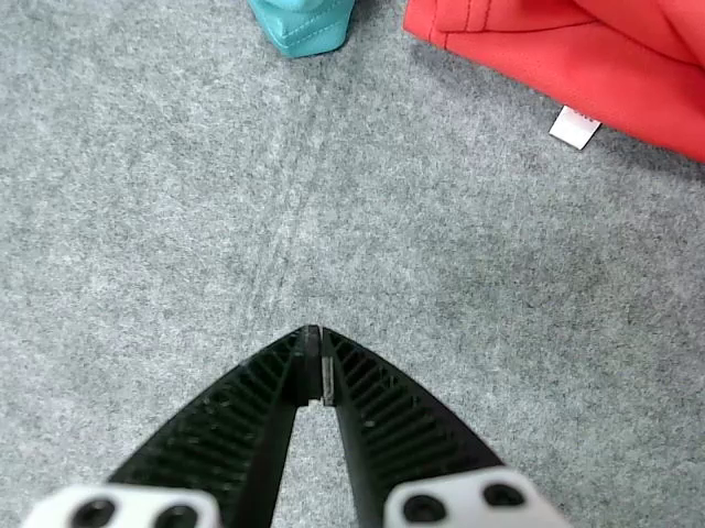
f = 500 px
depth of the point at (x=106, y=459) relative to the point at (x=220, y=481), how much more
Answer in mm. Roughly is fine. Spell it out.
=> one hundred thirty-six millimetres
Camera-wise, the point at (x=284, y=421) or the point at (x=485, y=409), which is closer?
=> the point at (x=284, y=421)
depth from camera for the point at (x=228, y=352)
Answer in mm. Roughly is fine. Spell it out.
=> two hundred ten millimetres
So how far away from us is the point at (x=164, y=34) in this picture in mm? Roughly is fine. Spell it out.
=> two hundred six millimetres
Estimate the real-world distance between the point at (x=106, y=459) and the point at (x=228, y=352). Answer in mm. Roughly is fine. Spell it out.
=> seventy-two millimetres
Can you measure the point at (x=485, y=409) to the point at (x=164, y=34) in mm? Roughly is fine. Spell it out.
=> two hundred millimetres
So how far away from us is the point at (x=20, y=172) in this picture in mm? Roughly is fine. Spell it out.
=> two hundred thirteen millimetres
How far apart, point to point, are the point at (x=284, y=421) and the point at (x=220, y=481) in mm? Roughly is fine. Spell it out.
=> twenty-nine millimetres
